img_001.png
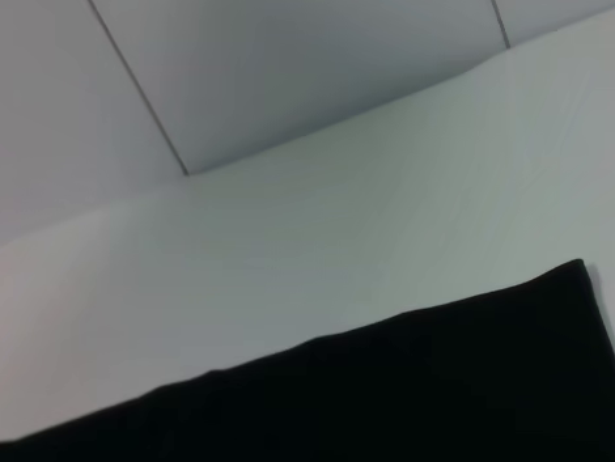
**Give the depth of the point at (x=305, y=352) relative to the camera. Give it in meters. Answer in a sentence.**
The range from the camera to the point at (x=305, y=352) is 0.474 meters.

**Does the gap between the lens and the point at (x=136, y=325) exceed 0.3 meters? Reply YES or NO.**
YES

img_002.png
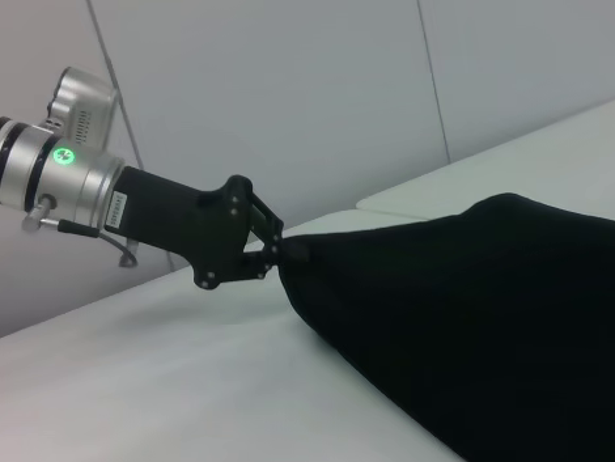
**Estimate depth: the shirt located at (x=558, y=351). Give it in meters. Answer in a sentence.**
From where the picture was taken, the shirt located at (x=558, y=351) is about 0.445 meters away.

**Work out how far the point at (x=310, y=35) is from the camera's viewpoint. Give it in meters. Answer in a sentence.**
Seen from the camera, the point at (x=310, y=35) lies at a depth of 0.946 meters.

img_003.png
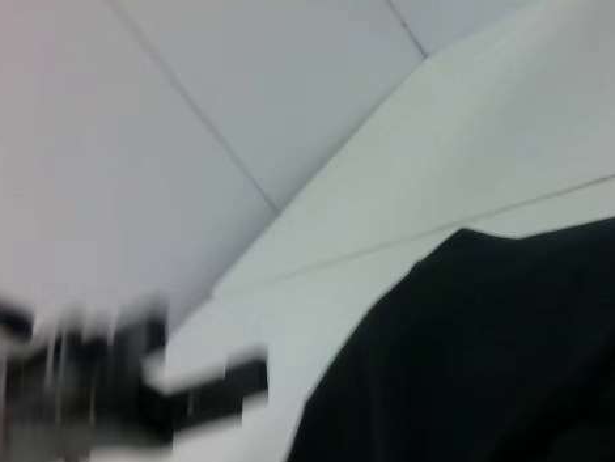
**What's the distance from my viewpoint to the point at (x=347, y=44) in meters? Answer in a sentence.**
In this image, the depth of the point at (x=347, y=44) is roughly 1.233 meters.

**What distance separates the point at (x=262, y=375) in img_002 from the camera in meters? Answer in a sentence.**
From where the picture was taken, the point at (x=262, y=375) in img_002 is about 0.534 meters away.

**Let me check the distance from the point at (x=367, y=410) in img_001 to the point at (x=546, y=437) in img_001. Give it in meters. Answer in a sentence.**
Going straight from the point at (x=367, y=410) in img_001 to the point at (x=546, y=437) in img_001 covers 0.100 meters.

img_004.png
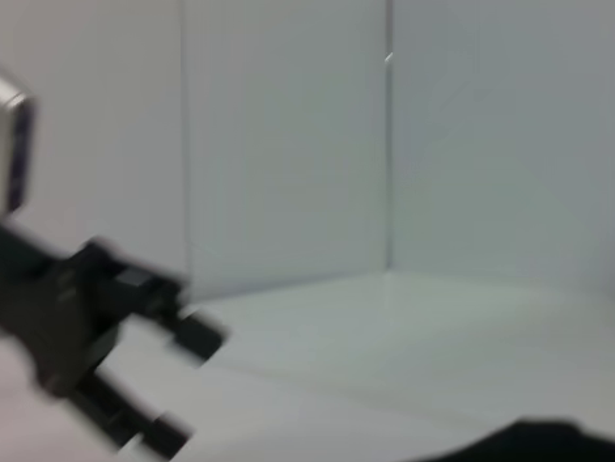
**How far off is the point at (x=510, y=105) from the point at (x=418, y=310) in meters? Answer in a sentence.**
The Euclidean distance from the point at (x=418, y=310) to the point at (x=510, y=105) measures 0.375 meters.

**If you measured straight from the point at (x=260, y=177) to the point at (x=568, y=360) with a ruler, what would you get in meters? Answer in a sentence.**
The segment joining the point at (x=260, y=177) and the point at (x=568, y=360) has a length of 0.544 meters.

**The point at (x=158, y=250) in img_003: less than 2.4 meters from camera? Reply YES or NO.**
YES

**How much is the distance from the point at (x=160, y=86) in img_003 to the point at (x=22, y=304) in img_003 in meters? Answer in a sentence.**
The 3D distance between the point at (x=160, y=86) in img_003 and the point at (x=22, y=304) in img_003 comes to 0.328 meters.

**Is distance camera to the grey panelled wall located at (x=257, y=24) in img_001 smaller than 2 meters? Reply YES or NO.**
YES

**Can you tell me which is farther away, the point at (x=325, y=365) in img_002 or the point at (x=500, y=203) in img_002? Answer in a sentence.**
Of the two, the point at (x=325, y=365) in img_002 and the point at (x=500, y=203) in img_002, the farther is the point at (x=500, y=203) in img_002.

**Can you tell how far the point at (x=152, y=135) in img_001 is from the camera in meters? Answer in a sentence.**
From where the picture was taken, the point at (x=152, y=135) in img_001 is about 0.930 meters away.

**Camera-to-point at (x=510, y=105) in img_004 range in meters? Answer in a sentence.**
The point at (x=510, y=105) in img_004 sits 1.165 meters from the camera.

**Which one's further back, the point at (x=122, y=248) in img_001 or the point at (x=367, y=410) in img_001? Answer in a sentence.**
Between the point at (x=122, y=248) in img_001 and the point at (x=367, y=410) in img_001, the greater distance from the camera belongs to the point at (x=122, y=248) in img_001.

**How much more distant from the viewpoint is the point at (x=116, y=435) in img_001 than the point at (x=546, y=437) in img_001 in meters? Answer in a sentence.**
The difference in camera distance, the point at (x=116, y=435) in img_001 minus the point at (x=546, y=437) in img_001, is 0.163 meters.

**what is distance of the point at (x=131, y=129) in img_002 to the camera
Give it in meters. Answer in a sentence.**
The point at (x=131, y=129) in img_002 lies at roughly 0.876 meters from the camera.

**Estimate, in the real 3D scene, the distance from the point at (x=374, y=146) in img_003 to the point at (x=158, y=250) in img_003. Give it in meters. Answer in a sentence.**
The point at (x=374, y=146) in img_003 and the point at (x=158, y=250) in img_003 sit about 0.315 meters from each other.

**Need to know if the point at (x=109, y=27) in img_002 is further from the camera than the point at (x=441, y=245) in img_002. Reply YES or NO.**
YES

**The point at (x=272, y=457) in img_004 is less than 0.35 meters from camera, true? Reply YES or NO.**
NO

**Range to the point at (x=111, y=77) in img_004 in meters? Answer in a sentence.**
The camera sees the point at (x=111, y=77) in img_004 at a depth of 0.979 meters.

